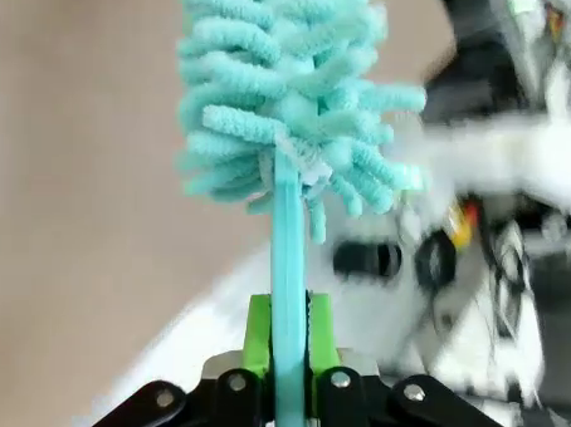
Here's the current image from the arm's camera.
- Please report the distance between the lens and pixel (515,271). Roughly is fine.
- Roughly 113 centimeters.
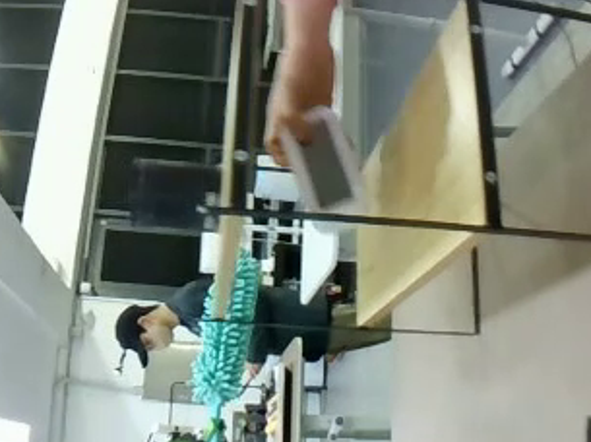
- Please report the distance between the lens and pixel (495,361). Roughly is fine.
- Roughly 86 centimeters.
